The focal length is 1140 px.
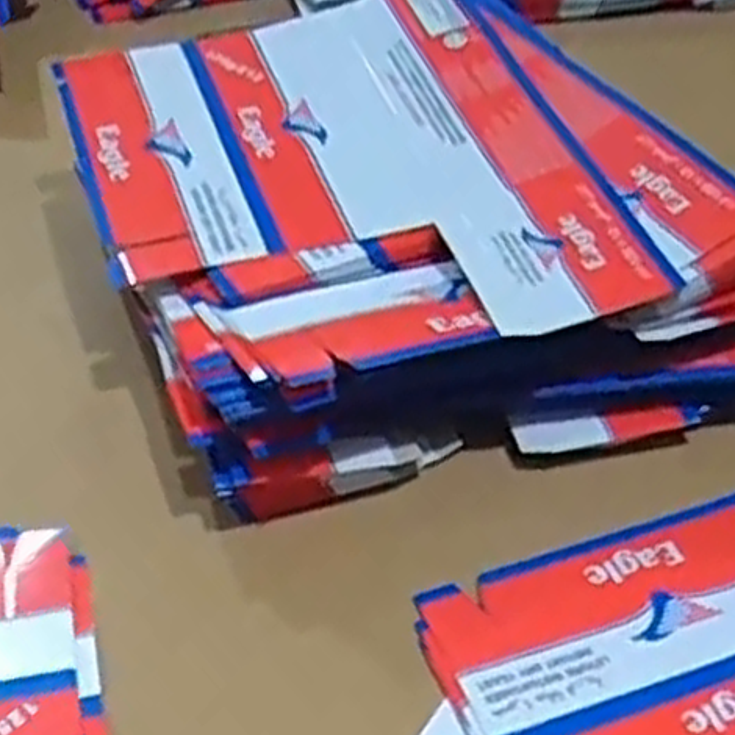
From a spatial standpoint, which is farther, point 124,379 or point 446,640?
point 124,379

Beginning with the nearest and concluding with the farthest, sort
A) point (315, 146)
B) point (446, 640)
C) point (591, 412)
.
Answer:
point (446, 640), point (591, 412), point (315, 146)

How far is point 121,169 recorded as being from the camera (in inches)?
27.88

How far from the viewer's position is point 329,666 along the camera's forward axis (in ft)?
1.840

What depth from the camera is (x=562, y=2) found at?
42.99 inches

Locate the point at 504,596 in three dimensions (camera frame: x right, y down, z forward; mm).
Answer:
(70, 116, 580)

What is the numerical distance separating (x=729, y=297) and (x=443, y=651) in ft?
0.848

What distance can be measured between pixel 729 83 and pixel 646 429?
61.8cm

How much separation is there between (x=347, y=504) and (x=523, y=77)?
321 millimetres

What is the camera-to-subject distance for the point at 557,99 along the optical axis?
0.741 metres

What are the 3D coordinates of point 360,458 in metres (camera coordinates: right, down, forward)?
(-0.004, 0.049, 0.617)

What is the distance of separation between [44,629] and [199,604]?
3.06 inches

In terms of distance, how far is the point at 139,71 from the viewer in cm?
78.3

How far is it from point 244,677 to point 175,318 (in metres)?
0.200

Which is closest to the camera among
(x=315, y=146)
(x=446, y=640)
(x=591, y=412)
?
(x=446, y=640)

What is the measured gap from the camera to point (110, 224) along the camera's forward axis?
2.219 feet

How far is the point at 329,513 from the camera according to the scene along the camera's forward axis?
611mm

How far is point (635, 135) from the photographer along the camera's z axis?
0.704 m

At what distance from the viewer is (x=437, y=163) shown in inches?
27.94

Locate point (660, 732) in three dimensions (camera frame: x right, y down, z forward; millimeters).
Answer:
(135, 169, 526)

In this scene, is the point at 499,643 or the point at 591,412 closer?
the point at 499,643

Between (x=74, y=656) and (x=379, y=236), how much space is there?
290 millimetres

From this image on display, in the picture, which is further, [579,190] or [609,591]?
[579,190]
